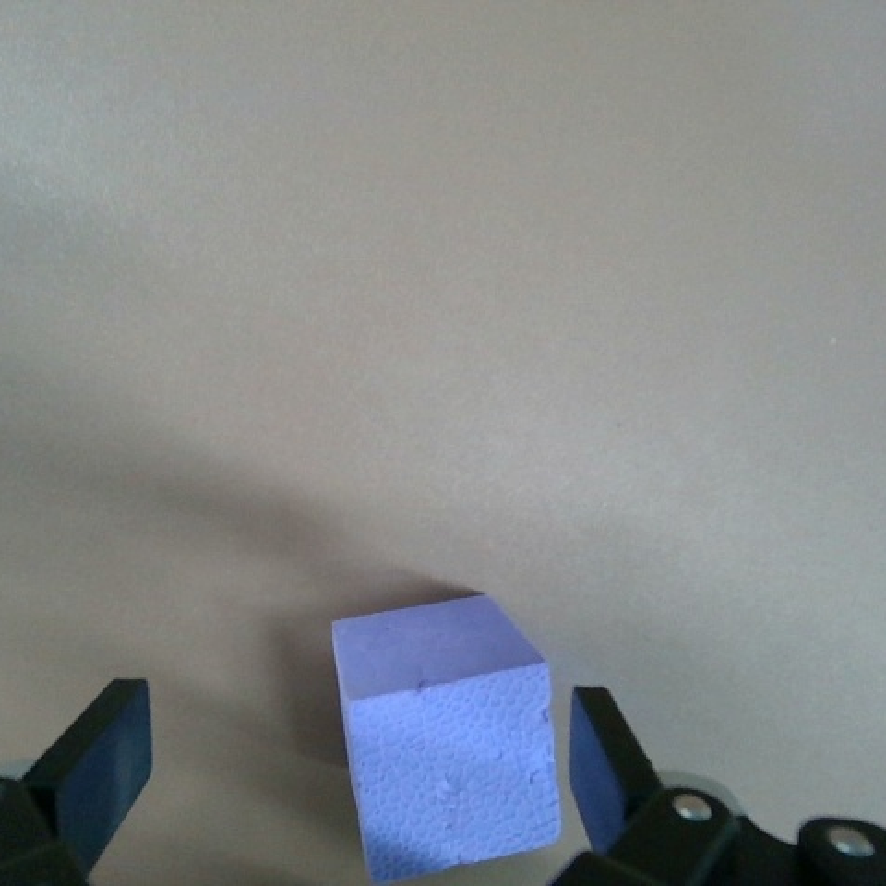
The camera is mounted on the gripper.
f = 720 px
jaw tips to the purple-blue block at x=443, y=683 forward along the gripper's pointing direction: 1.4 in
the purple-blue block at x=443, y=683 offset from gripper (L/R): Right by 0.8 in
